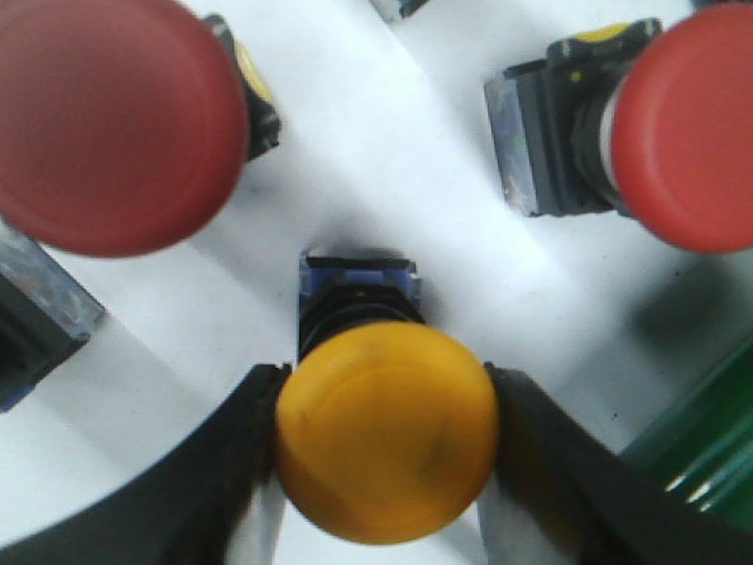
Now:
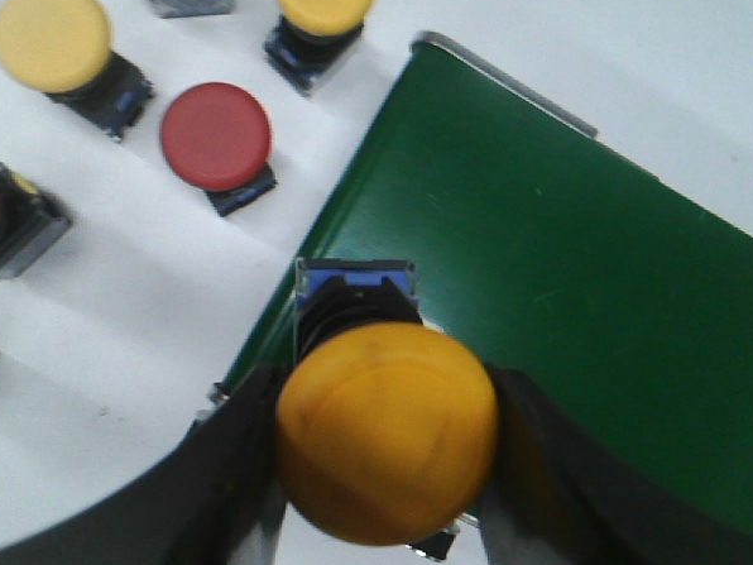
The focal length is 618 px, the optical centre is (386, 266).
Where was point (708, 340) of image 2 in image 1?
out of view
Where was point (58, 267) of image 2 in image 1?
[235, 207]
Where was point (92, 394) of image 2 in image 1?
hidden
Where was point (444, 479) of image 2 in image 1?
moved
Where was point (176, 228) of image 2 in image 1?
[434, 198]
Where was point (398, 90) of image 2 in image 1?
out of view
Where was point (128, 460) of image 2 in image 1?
hidden
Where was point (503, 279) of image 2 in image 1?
out of view
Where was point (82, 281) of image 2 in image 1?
[266, 240]
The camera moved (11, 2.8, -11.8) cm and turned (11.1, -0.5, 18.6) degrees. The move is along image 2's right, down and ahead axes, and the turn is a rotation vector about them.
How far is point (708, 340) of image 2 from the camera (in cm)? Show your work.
Same point in image 1: out of view, so can't triangulate
Estimated depth ≈ 25.5 cm
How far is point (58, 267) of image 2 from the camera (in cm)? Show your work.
Same point in image 1: (235, 207)
Lens distortion: small
Corrected for the turn = (235, 207) rotated by (-11.1, 0.5, -18.6) degrees = (248, 376)
Disparity in x = 248 - 58 = 190 px
Pixels from centre = 248 - 386 = -138 px
Depth = (focal length × move right - pixels from centre × move ahead) / disparity = (618 × 11 - (-138) × (-11.8)) / 190 = (6798 - 1628.4) / 190 = 5169.6 / 190 = 27.2 cm
